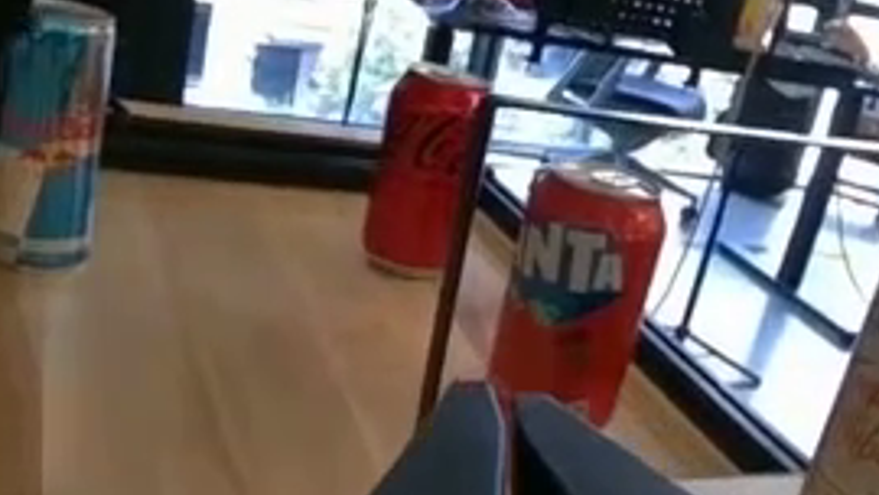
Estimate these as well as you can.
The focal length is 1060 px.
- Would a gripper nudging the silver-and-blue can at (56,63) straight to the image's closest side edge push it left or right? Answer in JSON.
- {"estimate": "left"}
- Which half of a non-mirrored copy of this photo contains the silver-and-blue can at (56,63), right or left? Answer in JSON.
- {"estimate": "left"}
